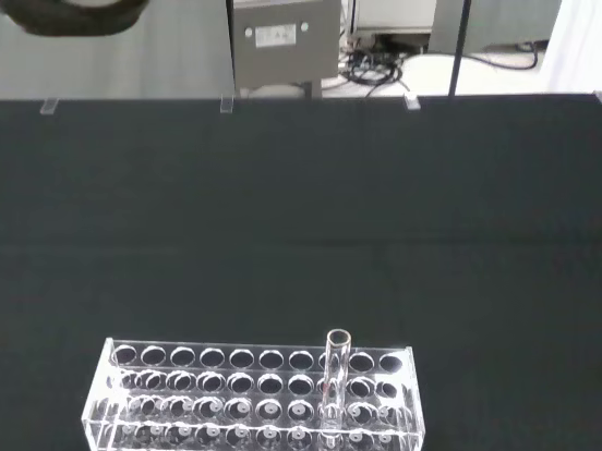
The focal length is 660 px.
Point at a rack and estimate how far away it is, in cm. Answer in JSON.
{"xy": [253, 418], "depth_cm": 50.7}
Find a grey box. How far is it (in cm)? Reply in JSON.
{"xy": [285, 37], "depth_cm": 189.8}
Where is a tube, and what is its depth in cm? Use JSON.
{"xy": [335, 382], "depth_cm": 47.4}
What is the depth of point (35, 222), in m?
0.773
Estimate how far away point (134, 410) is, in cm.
52.9
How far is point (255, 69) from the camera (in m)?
1.937
